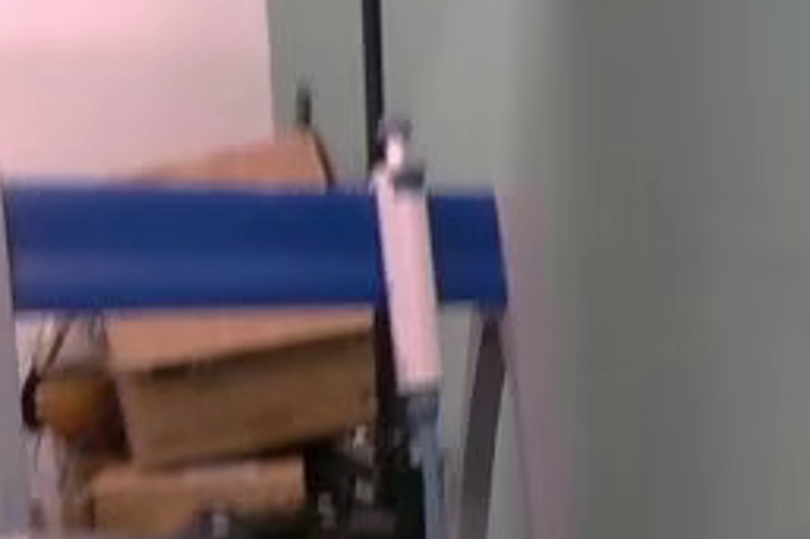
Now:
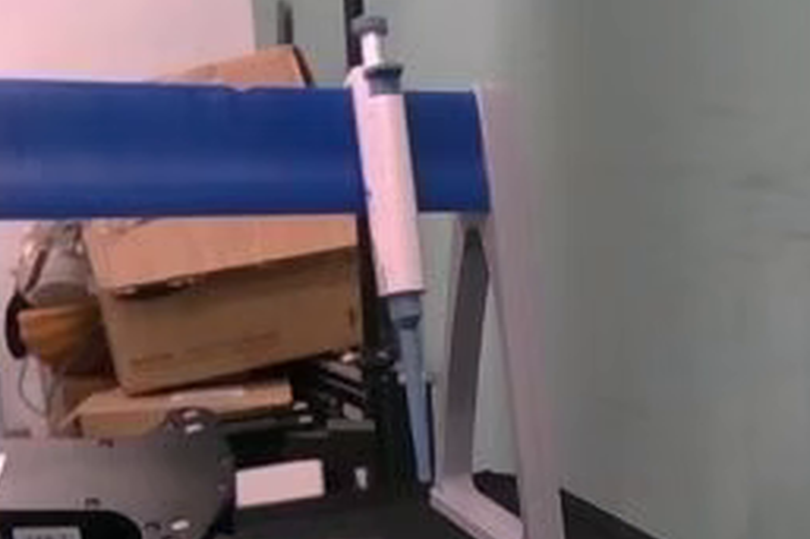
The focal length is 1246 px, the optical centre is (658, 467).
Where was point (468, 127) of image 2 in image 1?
[487, 228]
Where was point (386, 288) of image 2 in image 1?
[404, 383]
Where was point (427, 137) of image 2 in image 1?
[447, 236]
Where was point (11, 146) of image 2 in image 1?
[46, 246]
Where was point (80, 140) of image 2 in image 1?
[114, 240]
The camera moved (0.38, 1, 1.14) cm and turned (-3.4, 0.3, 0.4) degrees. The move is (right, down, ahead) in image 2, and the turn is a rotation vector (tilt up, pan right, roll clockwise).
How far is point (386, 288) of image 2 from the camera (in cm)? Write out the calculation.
Same point in image 1: (404, 383)
Lens distortion: small
Without the rotation = (404, 383) rotated by (3.4, -0.3, -0.4) degrees = (395, 310)
Disparity in y = 310 - 288 = 22 px
Pixels from centre = 310 - 467 = -157 px
Depth = (focal length · move down - pixels from centre · move ahead) / disparity = (1246 · 1 - (-157) · 1.14) / 22 = (1246 - (-178.98)) / 22 = 1424.98 / 22 = 64.8 cm
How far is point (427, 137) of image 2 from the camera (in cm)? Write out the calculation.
Same point in image 1: (447, 236)
Lens distortion: small
Without the rotation = (447, 236) rotated by (3.4, -0.3, -0.4) degrees = (436, 160)
Disparity in y = 160 - 137 = 23 px
Pixels from centre = 160 - 467 = -307 px
Depth = (focal length · move down - pixels from centre · move ahead) / disparity = (1246 · 1 - (-307) · 1.14) / 23 = (1246 - (-349.98)) / 23 = 1595.98 / 23 = 69.4 cm
